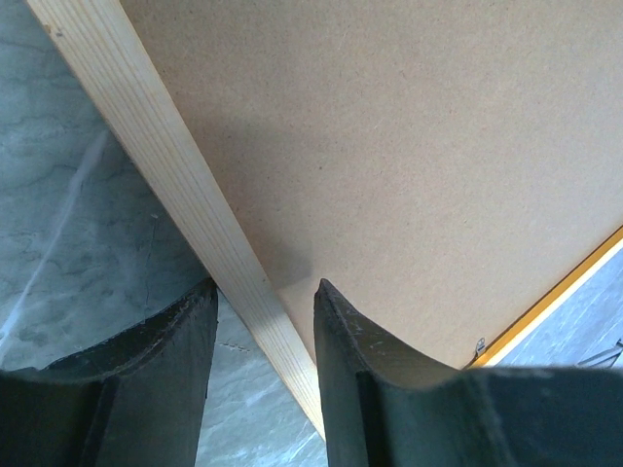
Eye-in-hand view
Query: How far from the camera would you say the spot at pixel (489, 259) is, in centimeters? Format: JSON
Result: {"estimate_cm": 25.0}
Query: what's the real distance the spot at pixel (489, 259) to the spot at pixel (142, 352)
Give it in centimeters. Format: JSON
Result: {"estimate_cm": 21.8}
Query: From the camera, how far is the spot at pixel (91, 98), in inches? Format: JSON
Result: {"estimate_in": 3.9}
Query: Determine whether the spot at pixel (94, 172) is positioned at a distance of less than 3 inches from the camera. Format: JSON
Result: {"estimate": false}
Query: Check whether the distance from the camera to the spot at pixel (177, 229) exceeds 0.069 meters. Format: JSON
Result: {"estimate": true}
